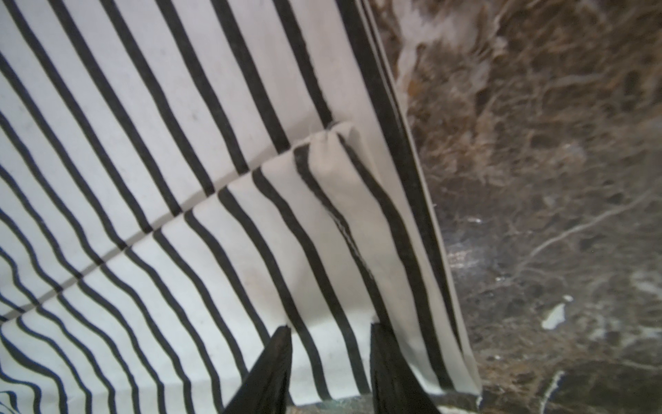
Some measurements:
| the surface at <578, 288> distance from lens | 83 mm |
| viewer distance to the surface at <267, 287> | 103 mm |
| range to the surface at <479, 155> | 75 mm |
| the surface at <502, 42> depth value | 65 mm |
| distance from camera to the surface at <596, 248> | 78 mm |
